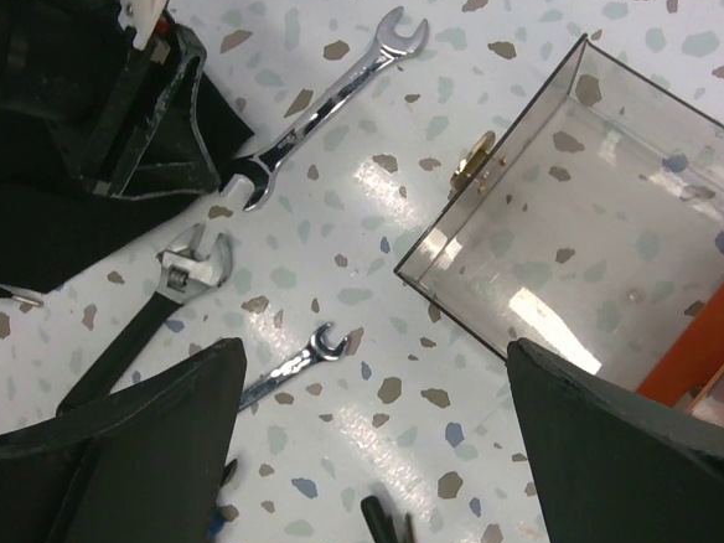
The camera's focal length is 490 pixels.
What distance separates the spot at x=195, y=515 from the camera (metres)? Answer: About 0.110 metres from the camera.
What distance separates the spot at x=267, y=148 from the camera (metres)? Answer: About 0.354 metres from the camera.
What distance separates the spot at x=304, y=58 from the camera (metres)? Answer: About 0.357 metres from the camera.
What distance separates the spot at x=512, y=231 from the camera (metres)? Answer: About 0.313 metres from the camera.
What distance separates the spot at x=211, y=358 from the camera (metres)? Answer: About 0.123 metres from the camera.
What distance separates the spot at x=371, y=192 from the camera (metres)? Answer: About 0.336 metres from the camera.
